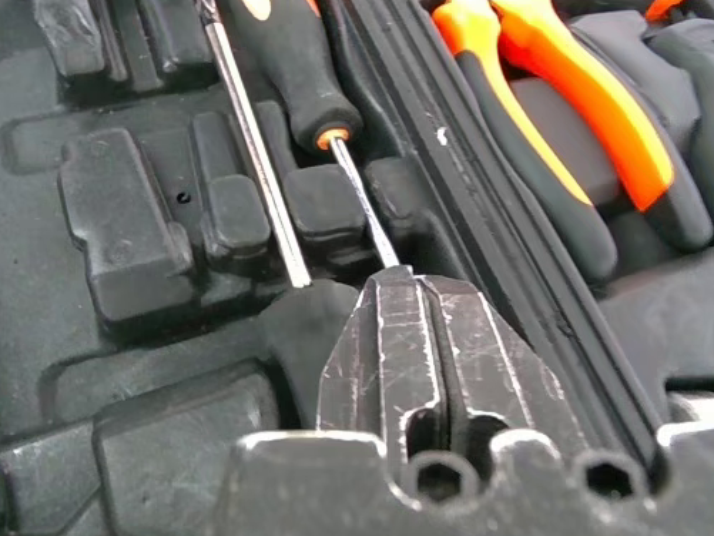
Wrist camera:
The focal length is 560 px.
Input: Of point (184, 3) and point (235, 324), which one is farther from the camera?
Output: Point (184, 3), I'd say.
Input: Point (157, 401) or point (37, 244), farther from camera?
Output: Point (37, 244) is the farther one.
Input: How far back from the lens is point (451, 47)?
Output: Roughly 169 mm from the viewpoint.
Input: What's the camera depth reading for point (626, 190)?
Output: 160 mm or so.
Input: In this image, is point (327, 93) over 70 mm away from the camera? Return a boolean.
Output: True
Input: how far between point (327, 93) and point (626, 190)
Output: approx 91 mm
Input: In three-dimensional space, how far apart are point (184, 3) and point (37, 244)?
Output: Straight line: 86 mm.
